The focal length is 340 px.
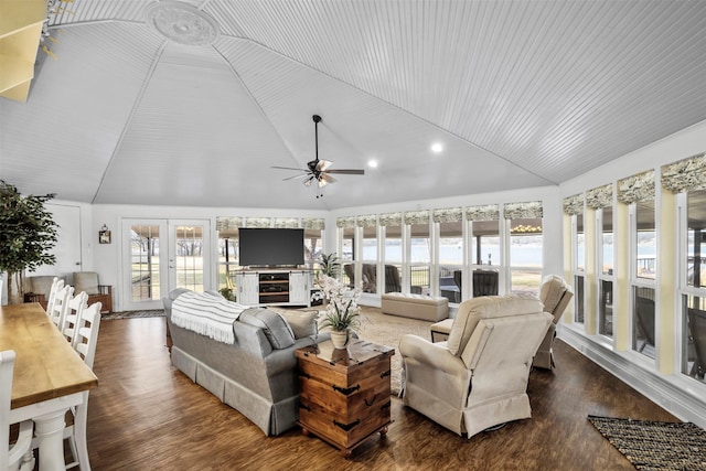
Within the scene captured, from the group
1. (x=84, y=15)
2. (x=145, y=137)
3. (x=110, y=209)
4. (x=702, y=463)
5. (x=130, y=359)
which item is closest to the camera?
(x=702, y=463)

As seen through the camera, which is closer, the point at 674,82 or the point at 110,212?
the point at 674,82

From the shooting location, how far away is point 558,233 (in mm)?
5512

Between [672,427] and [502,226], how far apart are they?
392 cm

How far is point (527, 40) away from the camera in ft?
8.30

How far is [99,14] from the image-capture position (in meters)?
3.08

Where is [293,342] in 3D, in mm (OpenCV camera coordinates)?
(-488, 885, 2811)

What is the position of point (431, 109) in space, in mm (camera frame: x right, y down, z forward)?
(960, -1531, 4137)

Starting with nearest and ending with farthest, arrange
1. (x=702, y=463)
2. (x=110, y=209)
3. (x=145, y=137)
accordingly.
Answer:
1. (x=702, y=463)
2. (x=145, y=137)
3. (x=110, y=209)

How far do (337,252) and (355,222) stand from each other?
101 centimetres

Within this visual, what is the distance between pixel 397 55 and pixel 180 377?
4.07 meters

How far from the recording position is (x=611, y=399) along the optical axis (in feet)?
10.6

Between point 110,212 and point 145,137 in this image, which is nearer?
point 145,137

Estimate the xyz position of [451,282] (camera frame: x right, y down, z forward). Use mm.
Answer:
(2045, 982, 7039)

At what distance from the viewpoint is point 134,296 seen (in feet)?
24.7

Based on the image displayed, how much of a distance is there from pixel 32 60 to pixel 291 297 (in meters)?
6.14

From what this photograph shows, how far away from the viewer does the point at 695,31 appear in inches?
82.0

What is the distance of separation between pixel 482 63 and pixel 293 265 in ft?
20.3

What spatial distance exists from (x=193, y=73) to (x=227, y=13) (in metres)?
1.45

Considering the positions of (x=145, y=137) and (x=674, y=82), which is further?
(x=145, y=137)

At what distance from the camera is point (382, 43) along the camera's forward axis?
3.06m

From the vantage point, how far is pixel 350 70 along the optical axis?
375cm

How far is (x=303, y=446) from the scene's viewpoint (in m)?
2.52
